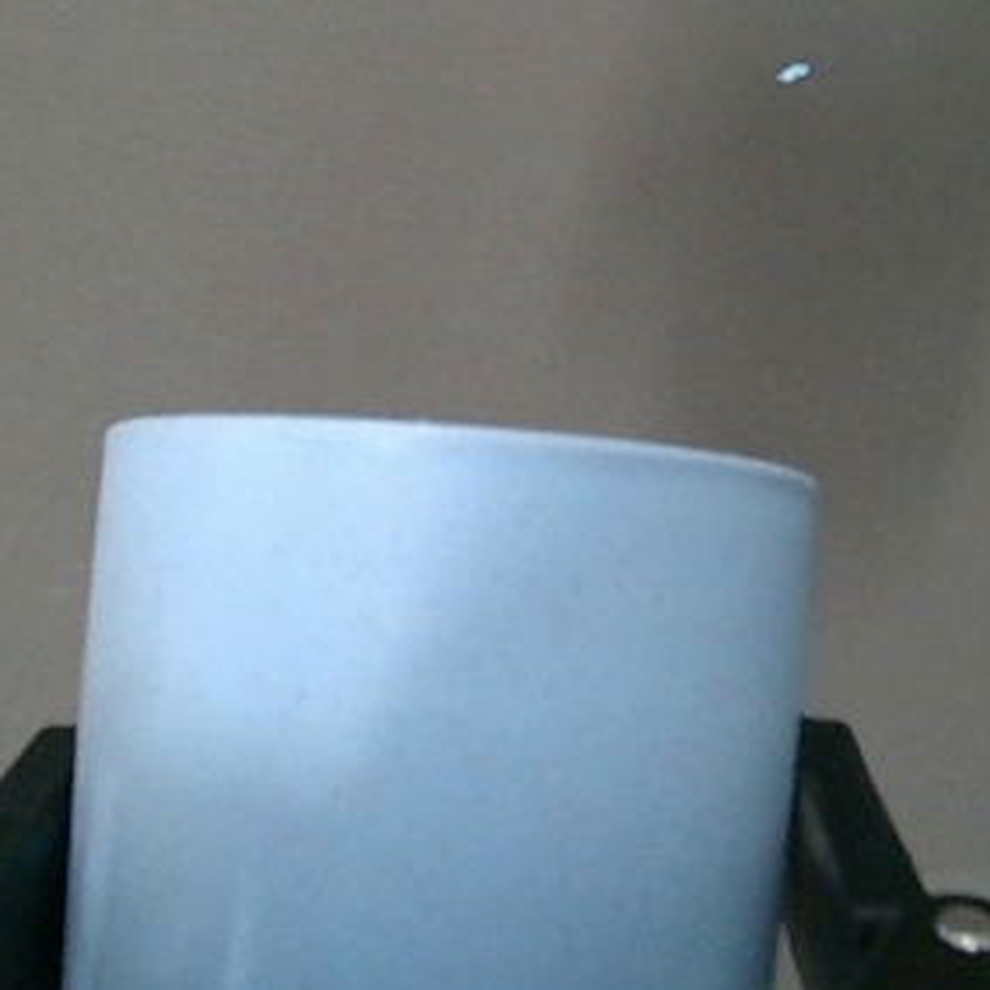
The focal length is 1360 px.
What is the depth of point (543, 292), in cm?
33.5
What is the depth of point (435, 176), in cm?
33.3
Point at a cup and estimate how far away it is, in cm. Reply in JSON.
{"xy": [439, 725], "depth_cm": 11.0}
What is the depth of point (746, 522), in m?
0.124
